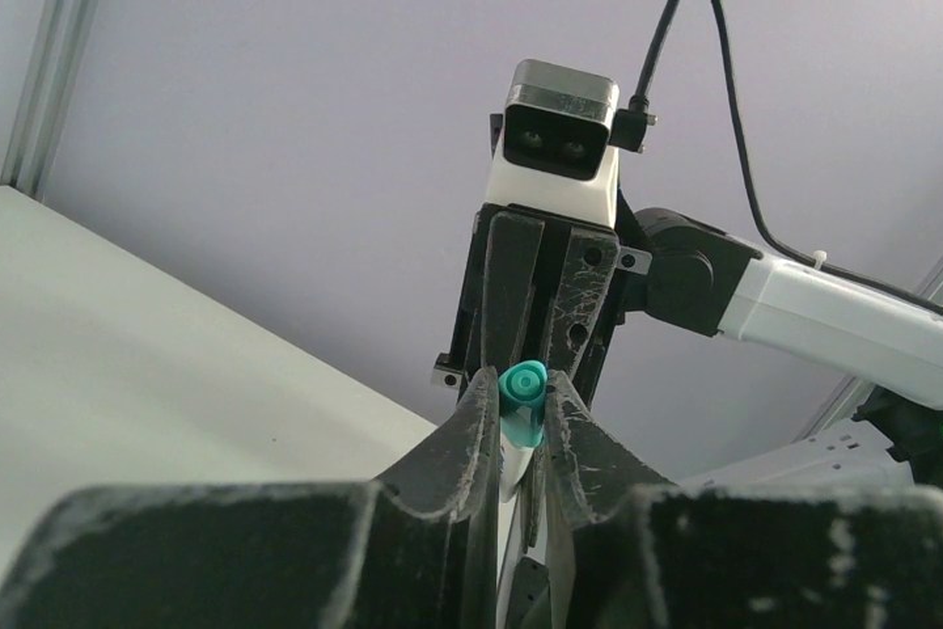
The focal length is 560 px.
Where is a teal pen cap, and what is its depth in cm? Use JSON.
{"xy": [521, 383], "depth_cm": 13.4}
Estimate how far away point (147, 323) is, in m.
0.57
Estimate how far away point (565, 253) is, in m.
0.23
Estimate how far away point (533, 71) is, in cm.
21.8
